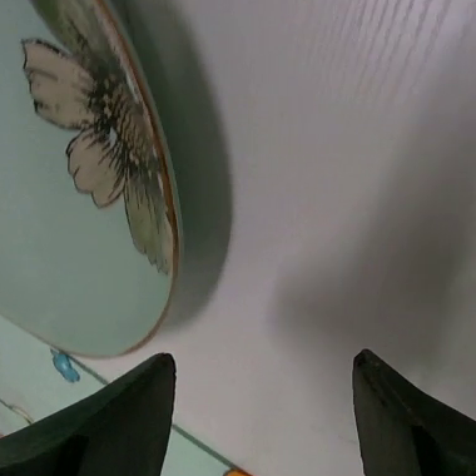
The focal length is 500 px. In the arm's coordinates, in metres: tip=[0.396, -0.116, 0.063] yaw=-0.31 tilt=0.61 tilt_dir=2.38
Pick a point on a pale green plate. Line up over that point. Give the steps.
Pale green plate: at (23, 159)
Spot straight below the gripper: (316, 305)
Offset right in the picture ≈ -0.139 m
Offset up in the picture ≈ 0.030 m
Picture right, in the arm's axes = (cos(yaw), sin(yaw)) = (cos(-0.31), sin(-0.31)) = (0.952, -0.305)
Picture up, in the arm's axes = (-sin(yaw), cos(yaw)) = (0.305, 0.952)
Move = offset right × picture right + offset up × picture up = -0.139 × (0.952, -0.305) + 0.030 × (0.305, 0.952) = (-0.123, 0.071) m
New position = tip + move = (0.396, -0.116) + (-0.123, 0.071) = (0.273, -0.045) m
Length of the move = √((-0.123)² + 0.071²) = 0.142 m
Lined up before the move (within 0.02 m)? 0.142 ≥ 0.02, so no
